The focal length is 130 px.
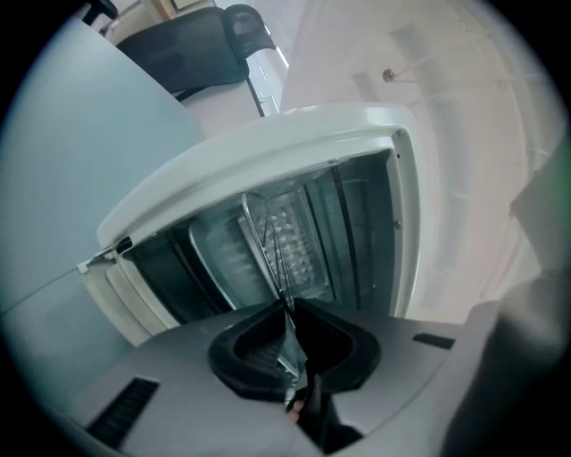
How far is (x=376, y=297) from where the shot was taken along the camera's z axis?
0.144 meters

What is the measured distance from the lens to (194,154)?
5.0cm

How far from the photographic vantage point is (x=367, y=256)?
0.458ft

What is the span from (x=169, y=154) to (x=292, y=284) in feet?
1.386

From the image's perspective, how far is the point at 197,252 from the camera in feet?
0.305

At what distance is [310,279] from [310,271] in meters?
0.028

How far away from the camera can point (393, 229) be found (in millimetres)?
93

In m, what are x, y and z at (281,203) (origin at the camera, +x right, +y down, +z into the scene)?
(-0.013, -0.063, 0.301)

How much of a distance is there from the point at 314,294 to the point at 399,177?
14.77 inches

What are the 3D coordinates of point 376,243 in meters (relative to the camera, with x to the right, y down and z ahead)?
(0.087, 0.011, 0.117)

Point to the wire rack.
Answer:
(264,249)

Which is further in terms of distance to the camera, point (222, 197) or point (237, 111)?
point (237, 111)

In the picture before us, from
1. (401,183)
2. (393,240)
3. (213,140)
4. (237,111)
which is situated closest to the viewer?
(213,140)

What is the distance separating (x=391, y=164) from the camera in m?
0.073

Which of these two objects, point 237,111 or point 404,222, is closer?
point 404,222

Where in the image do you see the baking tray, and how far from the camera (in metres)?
(291, 236), 0.330 metres

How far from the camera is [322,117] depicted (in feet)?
0.171

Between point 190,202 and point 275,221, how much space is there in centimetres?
25.4

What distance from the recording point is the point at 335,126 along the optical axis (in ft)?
0.178
